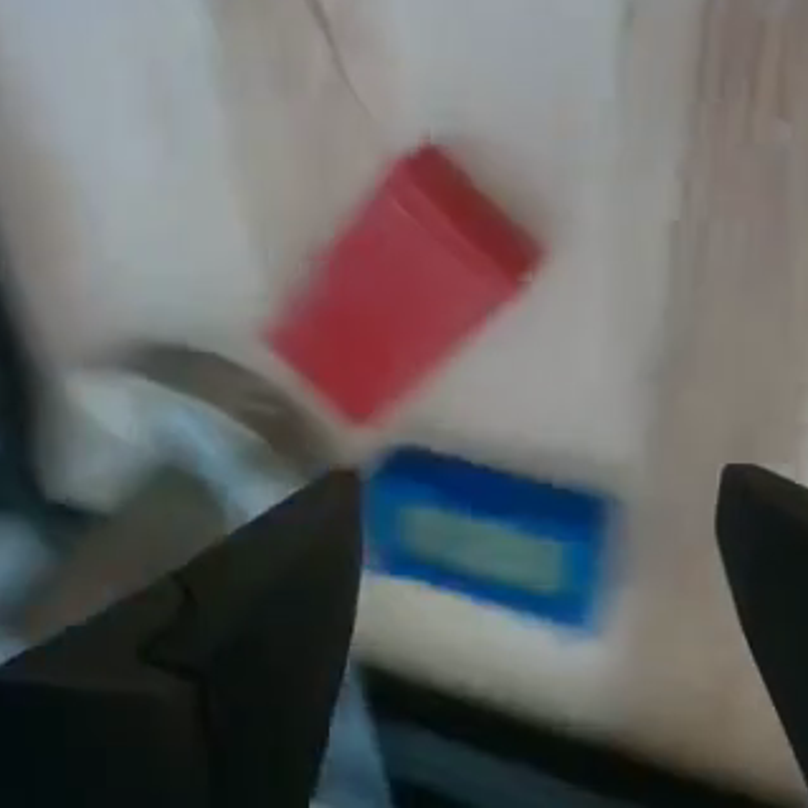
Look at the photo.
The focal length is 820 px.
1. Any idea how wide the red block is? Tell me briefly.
Measured across, the red block comes to 3.4 cm.
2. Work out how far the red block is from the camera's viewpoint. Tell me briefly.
The camera sees the red block at a depth of 16.9 cm.
